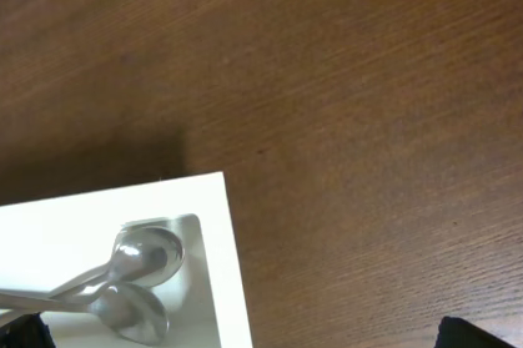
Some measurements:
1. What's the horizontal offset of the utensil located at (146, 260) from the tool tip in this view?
Left: 63 millimeters.
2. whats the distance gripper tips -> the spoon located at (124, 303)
204 millimeters.
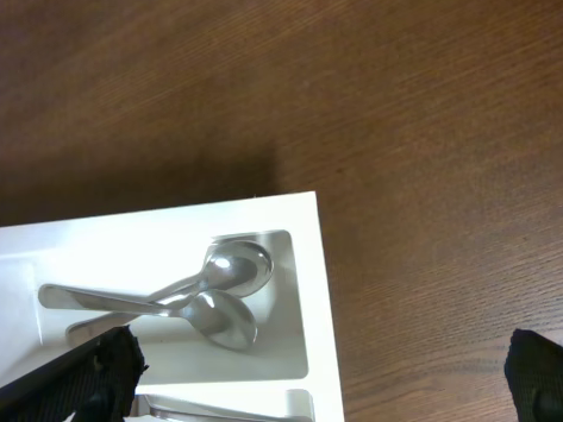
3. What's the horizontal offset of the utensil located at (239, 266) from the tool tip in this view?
Left: 56 millimeters.
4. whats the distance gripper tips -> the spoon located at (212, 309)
202 millimeters.
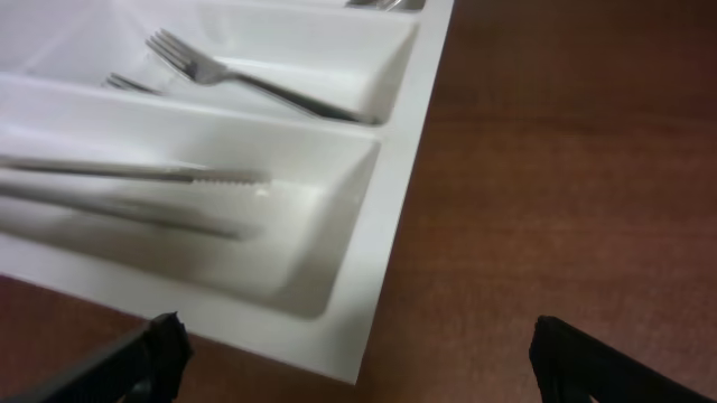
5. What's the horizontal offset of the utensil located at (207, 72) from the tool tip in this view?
Left: 118 millimeters.
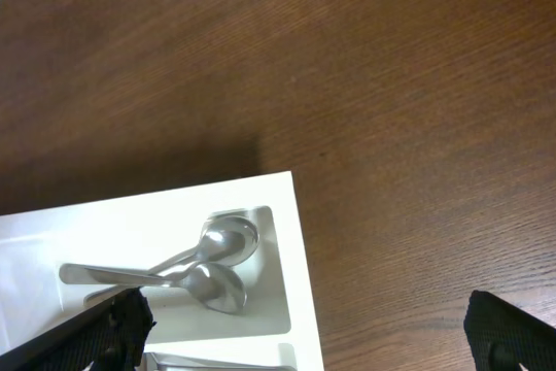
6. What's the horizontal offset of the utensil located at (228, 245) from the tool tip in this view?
Left: 63 millimeters.
